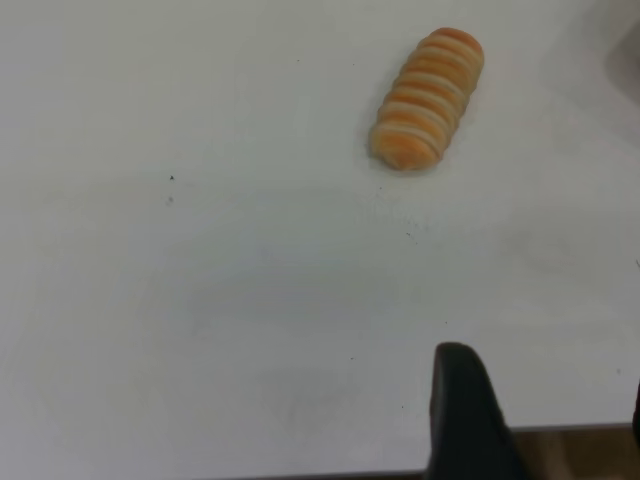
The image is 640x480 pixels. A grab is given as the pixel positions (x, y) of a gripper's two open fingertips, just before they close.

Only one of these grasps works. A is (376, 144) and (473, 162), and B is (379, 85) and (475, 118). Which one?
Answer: B

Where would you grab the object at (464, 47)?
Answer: [[380, 86], [473, 122]]

